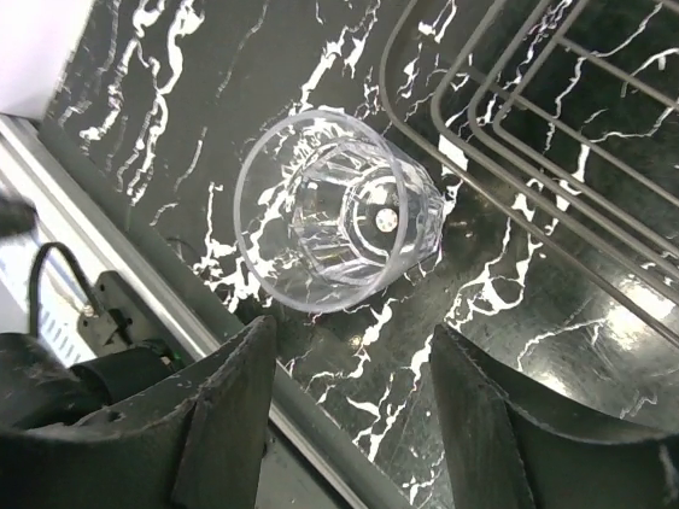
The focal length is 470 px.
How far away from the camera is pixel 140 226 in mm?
387

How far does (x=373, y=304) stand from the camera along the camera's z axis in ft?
0.935

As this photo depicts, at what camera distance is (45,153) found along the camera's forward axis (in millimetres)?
447

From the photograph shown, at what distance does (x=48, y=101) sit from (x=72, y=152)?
99 millimetres

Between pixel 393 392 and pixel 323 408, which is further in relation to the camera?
pixel 323 408

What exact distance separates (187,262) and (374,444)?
187 millimetres

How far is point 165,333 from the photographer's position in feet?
1.195

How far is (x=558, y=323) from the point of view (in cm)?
23.6

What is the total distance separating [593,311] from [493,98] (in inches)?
4.74

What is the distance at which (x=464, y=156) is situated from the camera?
0.256 metres

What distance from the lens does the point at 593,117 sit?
8.84 inches

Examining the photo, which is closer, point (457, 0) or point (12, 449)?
point (12, 449)

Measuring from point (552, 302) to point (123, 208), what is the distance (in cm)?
33.4

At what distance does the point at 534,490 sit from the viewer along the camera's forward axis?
61mm

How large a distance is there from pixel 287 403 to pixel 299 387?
0.76 inches

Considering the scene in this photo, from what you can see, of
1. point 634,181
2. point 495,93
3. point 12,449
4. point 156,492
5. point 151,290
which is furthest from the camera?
point 151,290

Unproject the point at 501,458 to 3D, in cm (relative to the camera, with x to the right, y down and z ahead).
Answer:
(2.7, 3.4, 7.5)

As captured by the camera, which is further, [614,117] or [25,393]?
[25,393]

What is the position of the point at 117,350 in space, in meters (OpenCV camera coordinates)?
(-0.179, 0.078, 0.384)

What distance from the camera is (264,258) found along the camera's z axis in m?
0.226

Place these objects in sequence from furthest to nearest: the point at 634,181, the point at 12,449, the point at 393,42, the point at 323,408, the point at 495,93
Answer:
the point at 323,408
the point at 393,42
the point at 495,93
the point at 634,181
the point at 12,449

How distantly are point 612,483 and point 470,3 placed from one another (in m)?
0.259

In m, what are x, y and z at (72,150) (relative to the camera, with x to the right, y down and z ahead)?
(-0.234, -0.092, 0.423)
